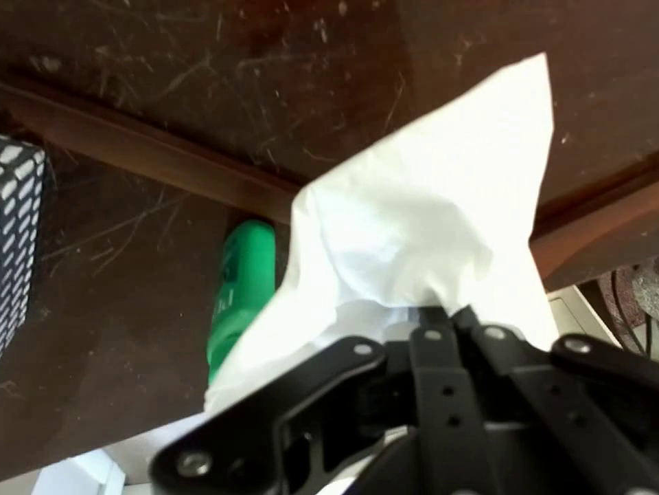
**Depth reading at the spot at pixel (655, 116)?
(A) 25.3cm
(B) 15.5cm
(C) 9.4cm**
(A)

**Is the tissue at (406, 192) at less than 20cm from the camera?
(A) No
(B) Yes**
(B)

**What depth does the camera see the spot at pixel (93, 258) at?
(A) 49.9cm
(B) 92.5cm
(C) 26.9cm
(D) 14.5cm**
(C)

**How far into the scene is the spot at pixel (609, 263), counting from the camera?
(A) 30.7cm
(B) 58.6cm**
(A)

**Which has the larger distance to the camera, the spot at pixel (425, 211) or the spot at pixel (65, 71)?
(A) the spot at pixel (65, 71)
(B) the spot at pixel (425, 211)**
(A)

**Okay, the spot at pixel (112, 380) versus the spot at pixel (520, 355): which one's closer to the camera?
(A) the spot at pixel (112, 380)
(B) the spot at pixel (520, 355)**
(B)

